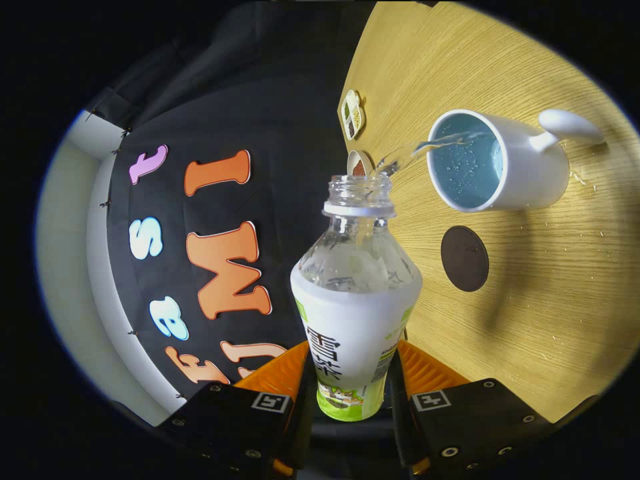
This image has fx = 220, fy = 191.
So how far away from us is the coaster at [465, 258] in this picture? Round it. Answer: 28 cm
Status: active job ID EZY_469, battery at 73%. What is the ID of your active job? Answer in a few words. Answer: EZY_469
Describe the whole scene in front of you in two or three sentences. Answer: A gripper with black and orange fingers holds an open plastic bottle, and liquid is streaming between it and a white mug with a blue interior. The mug is on a light wooden table along with a dark round disc and a few other small items. Beyond the table is a black cloth backdrop decorated with colourful letters, with a pale wall at the far side.
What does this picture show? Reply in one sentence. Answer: A gripper holds a clear plastic bottle with a white and green label while liquid streams between its open mouth and a white mug with a blue inside.
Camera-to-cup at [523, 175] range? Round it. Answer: 10 cm
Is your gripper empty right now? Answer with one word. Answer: No
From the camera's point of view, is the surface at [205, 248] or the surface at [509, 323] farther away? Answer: the surface at [205, 248]
